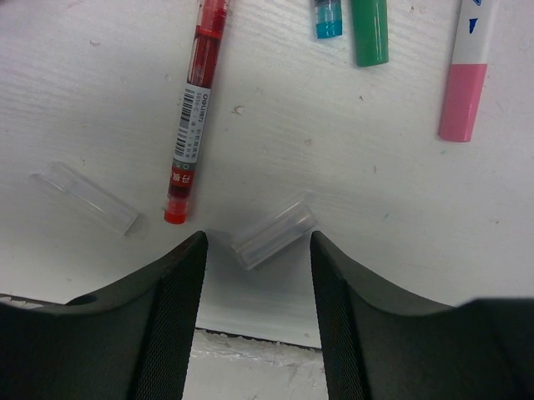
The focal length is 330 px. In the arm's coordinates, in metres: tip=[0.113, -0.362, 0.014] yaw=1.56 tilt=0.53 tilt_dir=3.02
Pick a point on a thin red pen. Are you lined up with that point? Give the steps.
Thin red pen: at (210, 14)
Spot straight below the gripper: (253, 248)
Error right in the picture ≈ -0.015 m
Error up in the picture ≈ 0.097 m
Picture right, in the arm's axes = (cos(yaw), sin(yaw)) = (cos(1.56), sin(1.56)) = (0.011, 1.000)
Picture up, in the arm's axes = (-sin(yaw), cos(yaw)) = (-1.000, 0.011)
Move = error right × picture right + error up × picture up = -0.015 × (0.011, 1.000) + 0.097 × (-1.000, 0.011) = (-0.097, -0.014) m
Target = tip + move = (0.113, -0.362) + (-0.097, -0.014) = (0.016, -0.376) m
Distance to move = √((-0.097)² + (-0.014)²) = 0.098 m
Lined up (within 0.02 m)? 0.098 ≥ 0.02, so no
